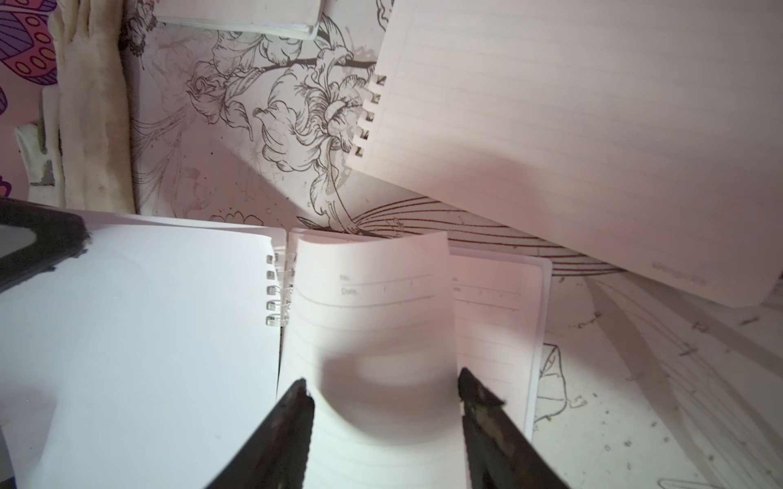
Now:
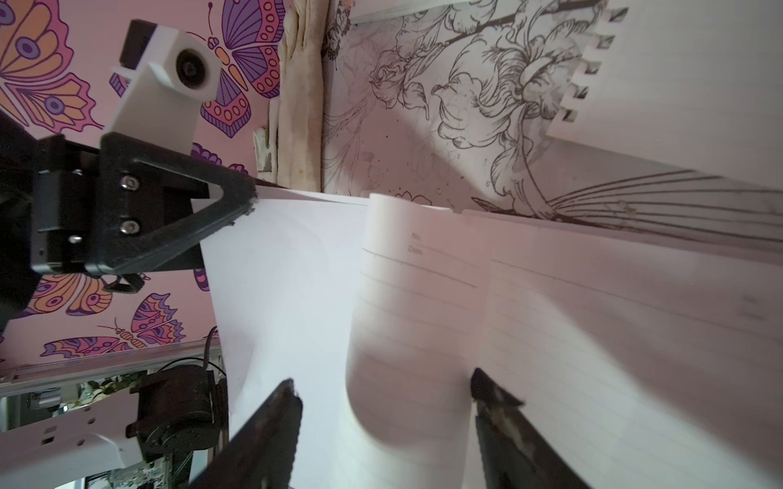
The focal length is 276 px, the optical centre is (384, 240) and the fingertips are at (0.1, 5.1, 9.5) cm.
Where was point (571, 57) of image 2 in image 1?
[357, 105]
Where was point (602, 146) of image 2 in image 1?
[380, 177]
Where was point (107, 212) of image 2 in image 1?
out of view
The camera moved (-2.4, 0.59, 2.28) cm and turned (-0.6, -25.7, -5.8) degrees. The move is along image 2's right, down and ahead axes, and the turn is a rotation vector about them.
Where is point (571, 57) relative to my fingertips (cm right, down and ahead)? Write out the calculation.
Same point in image 1: (357, 105)
Lens distortion: small
Without the rotation = (357, 105) rotated by (0.6, 25.7, 5.8) degrees = (501, 96)
Disparity in x = 501 - 571 = -70 px
Pixels from centre = 501 - 384 = 117 px
Depth = (focal length * move right - pixels from centre * move ahead) / disparity = (276 * (-2.4) - 117 * 2.28) / (-70) = (-662.4 - 266.76) / (-70) = -929.16 / (-70) = 13.3 cm
Right of the camera ≈ 9.1 cm
Down from the camera ≈ -8.3 cm
From the fingertips = (right, down, depth) - fingertips = (9.1, -8.3, 13.3) - (0.1, 5.1, 9.5) = (9.0, -13.4, 3.8) cm
Would closing now pinch that exact spot? no
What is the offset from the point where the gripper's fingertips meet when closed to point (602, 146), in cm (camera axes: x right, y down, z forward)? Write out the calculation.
Same point in image 1: (380, 177)
Lens distortion: small
Without the rotation = (380, 177) rotated by (0.6, 25.7, 5.8) degrees = (520, 174)
Disparity in x = 520 - 602 = -82 px
Pixels from centre = 520 - 384 = 136 px
Depth = (focal length * move right - pixels from centre * move ahead) / disparity = (276 * (-2.4) - 136 * 2.28) / (-82) = (-662.4 - 310.08) / (-82) = -972.48 / (-82) = 11.9 cm
Right of the camera ≈ 9.4 cm
Down from the camera ≈ -3.8 cm
From the fingertips = (right, down, depth) - fingertips = (9.4, -3.8, 11.9) - (0.1, 5.1, 9.5) = (9.3, -8.9, 2.4) cm
Would closing now pinch that exact spot? no
